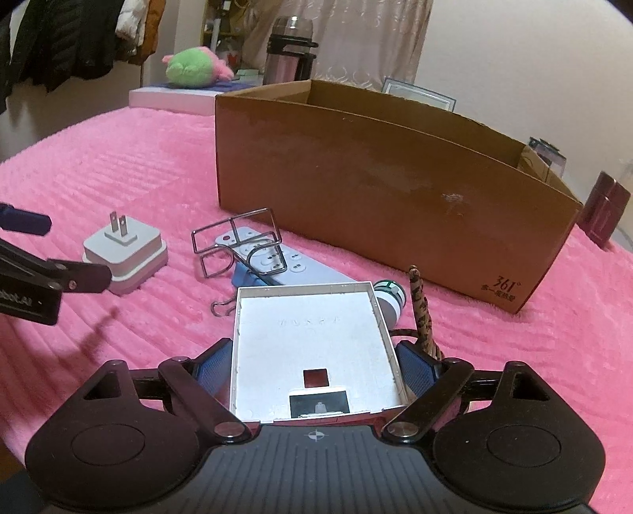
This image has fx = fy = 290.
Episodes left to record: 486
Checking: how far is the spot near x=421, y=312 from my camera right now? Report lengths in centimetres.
Along the camera's viewing axis, the spot near x=421, y=312 is 15.2 cm out.
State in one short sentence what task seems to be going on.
A gripper is handling a shallow white box, perhaps to move it among the items on the pink cover.
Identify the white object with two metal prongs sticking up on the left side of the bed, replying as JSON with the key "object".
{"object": "plug adapter"}
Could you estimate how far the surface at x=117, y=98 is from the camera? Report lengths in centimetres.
The surface at x=117, y=98 appears at a camera distance of 118.6 cm.
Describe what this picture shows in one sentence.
A black gripper holds a shallow white box over a pink fuzzy cover, with a large brown cardboard box, a white plug adapter, a wire stand and other small items around it.
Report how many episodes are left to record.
486 episodes
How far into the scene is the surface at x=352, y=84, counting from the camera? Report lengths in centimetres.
The image puts the surface at x=352, y=84 at a depth of 181.5 cm.
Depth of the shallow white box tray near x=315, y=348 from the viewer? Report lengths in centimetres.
Seen from the camera, the shallow white box tray near x=315, y=348 lies at a depth of 14.2 cm.
